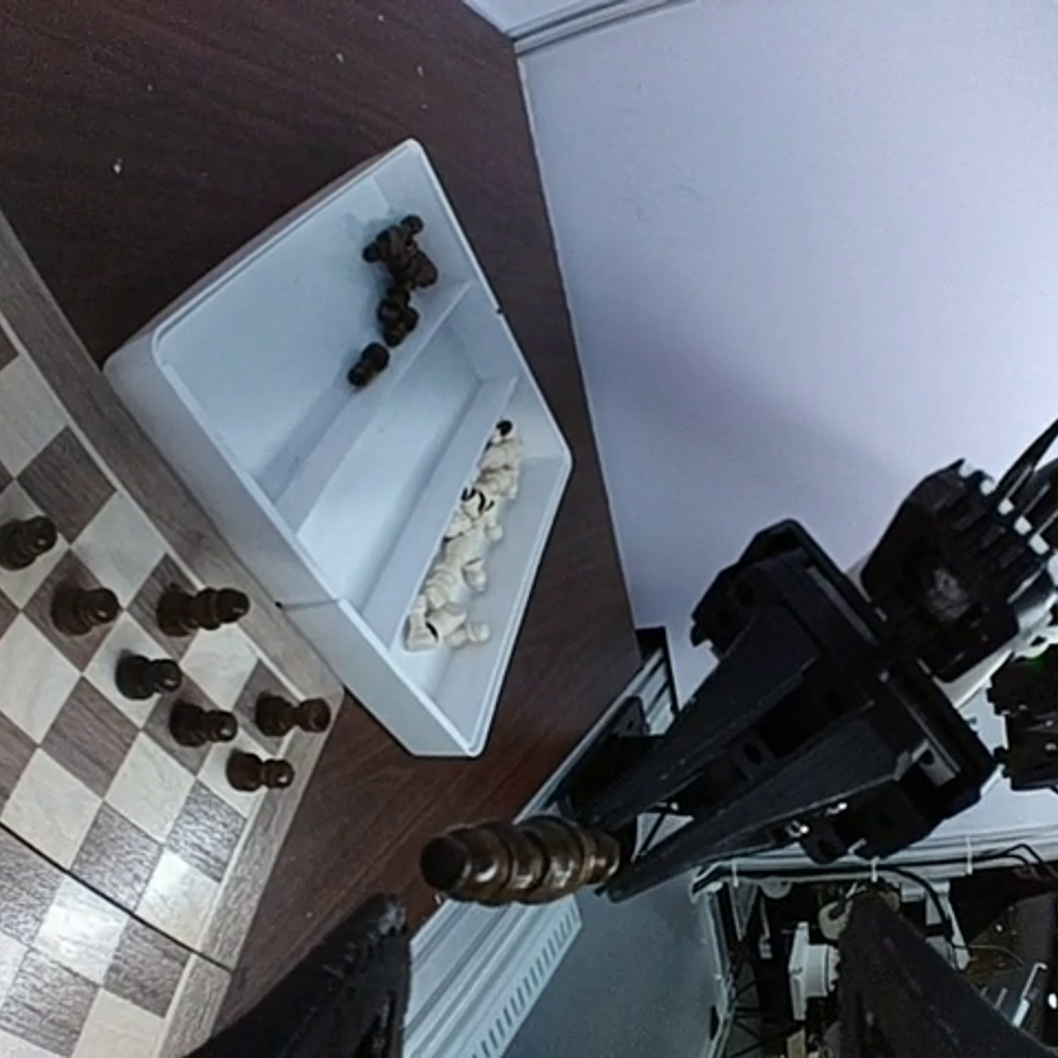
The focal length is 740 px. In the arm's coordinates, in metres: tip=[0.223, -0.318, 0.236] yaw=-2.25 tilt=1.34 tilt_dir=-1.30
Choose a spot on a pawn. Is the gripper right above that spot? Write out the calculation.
Pawn: pixel (250, 772)
Spot straight below the gripper: (12, 839)
Offset right in the picture: about 0.090 m
Offset up in the picture: about 0.046 m
Picture right, in the arm's axes = (cos(yaw), sin(yaw)) = (cos(-2.25), sin(-2.25)) = (-0.628, -0.778)
Picture up, in the arm's axes = (-sin(yaw), cos(yaw)) = (0.778, -0.628)
Move = offset right * picture right + offset up * picture up = 0.090 * (-0.628, -0.778) + 0.046 * (0.778, -0.628) = (-0.021, -0.099) m
Target = tip + move = (0.223, -0.318) + (-0.021, -0.099) = (0.202, -0.417) m
Length of the move = sqrt((-0.021)^2 + (-0.099)^2) = 0.101 m
Lined up (within 0.02 m)? 0.101 >= 0.02, so no
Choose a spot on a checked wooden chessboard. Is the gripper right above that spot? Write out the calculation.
Checked wooden chessboard: pixel (82, 858)
Spot straight below the gripper: (12, 839)
Offset right in the picture: about 0.027 m
Offset up in the picture: about 0.000 m
Picture right, in the arm's axes = (cos(yaw), sin(yaw)) = (cos(-2.25), sin(-2.25)) = (-0.628, -0.778)
Picture up, in the arm's axes = (-sin(yaw), cos(yaw)) = (0.778, -0.628)
Move = offset right * picture right + offset up * picture up = 0.027 * (-0.628, -0.778) + 0.000 * (0.778, -0.628) = (-0.017, -0.021) m
Target = tip + move = (0.223, -0.318) + (-0.017, -0.021) = (0.206, -0.339) m
Length of the move = sqrt((-0.017)^2 + (-0.021)^2) = 0.027 m
Lined up (within 0.02 m)? 0.027 >= 0.02, so no
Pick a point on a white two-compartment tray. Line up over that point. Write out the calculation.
White two-compartment tray: pixel (270, 336)
Spot straight below the gripper: (12, 839)
Offset right in the picture: about 0.057 m
Offset up in the picture: about 0.252 m
Picture right, in the arm's axes = (cos(yaw), sin(yaw)) = (cos(-2.25), sin(-2.25)) = (-0.628, -0.778)
Picture up, in the arm's axes = (-sin(yaw), cos(yaw)) = (0.778, -0.628)
Move = offset right * picture right + offset up * picture up = 0.057 * (-0.628, -0.778) + 0.252 * (0.778, -0.628) = (0.160, -0.203) m
Target = tip + move = (0.223, -0.318) + (0.160, -0.203) = (0.383, -0.521) m
Length of the move = sqrt(0.160^2 + (-0.203)^2) = 0.258 m
Lined up already (within 0.02 m)? 0.258 >= 0.02, so no
